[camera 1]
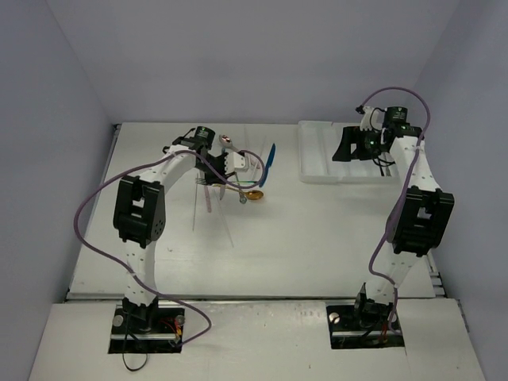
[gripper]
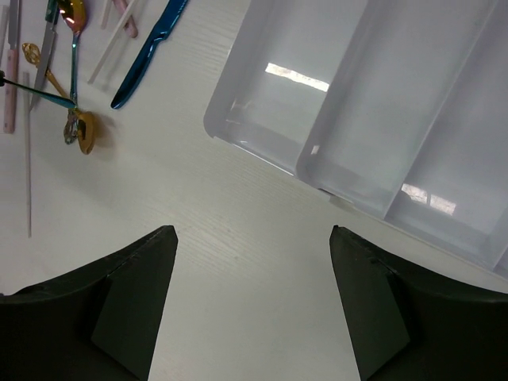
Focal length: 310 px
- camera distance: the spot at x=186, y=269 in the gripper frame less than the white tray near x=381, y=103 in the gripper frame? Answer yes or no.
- no
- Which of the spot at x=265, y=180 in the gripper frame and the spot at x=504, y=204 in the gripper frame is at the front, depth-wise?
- That would be the spot at x=504, y=204 in the gripper frame.
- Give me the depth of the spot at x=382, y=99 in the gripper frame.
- Maybe 0.264 m.
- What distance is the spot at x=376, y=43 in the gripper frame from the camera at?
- The depth is 0.262 m.
